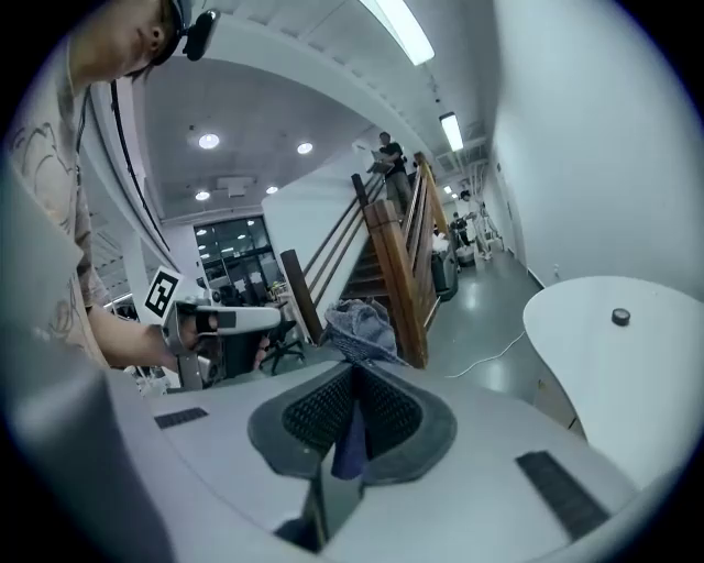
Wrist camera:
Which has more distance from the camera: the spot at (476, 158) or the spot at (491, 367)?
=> the spot at (476, 158)
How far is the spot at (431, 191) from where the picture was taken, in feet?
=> 7.7 ft
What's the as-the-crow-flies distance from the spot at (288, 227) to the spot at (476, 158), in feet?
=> 12.9 ft
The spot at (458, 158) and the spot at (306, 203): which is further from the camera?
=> the spot at (458, 158)
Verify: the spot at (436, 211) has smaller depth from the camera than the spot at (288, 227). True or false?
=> false
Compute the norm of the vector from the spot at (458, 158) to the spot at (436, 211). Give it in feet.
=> 5.3 ft
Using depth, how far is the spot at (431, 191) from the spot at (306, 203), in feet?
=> 6.4 ft
